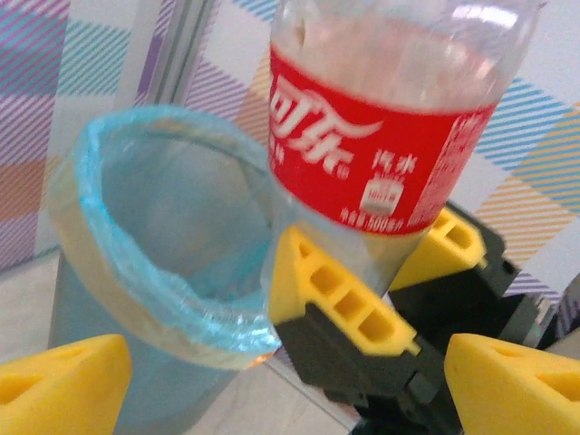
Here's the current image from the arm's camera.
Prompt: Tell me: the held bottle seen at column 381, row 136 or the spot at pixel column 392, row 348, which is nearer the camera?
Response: The held bottle seen at column 381, row 136 is closer.

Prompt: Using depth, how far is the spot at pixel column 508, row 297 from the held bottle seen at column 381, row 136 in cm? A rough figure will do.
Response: It's about 10cm.

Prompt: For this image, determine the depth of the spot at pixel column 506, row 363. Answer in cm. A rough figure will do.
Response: Its depth is about 7cm.

